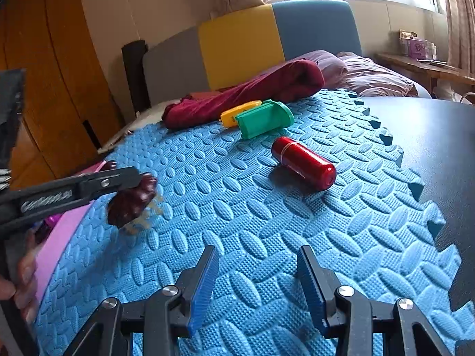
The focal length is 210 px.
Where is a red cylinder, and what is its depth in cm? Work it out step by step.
Position in the image: (289, 152)
Edge pixels: (296, 172), (311, 150)
Apparent span = √((311 - 296)² + (172 - 150)²) = 27 px
Real span ≈ 2.3 cm
Distance = focal length · real span / apparent span = 210 · 2.3 / 27 = 17.9 cm
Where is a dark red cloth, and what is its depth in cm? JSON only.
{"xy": [299, 79], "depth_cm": 31.7}
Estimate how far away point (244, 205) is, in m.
0.18
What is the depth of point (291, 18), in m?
0.69
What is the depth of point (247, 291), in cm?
11.9
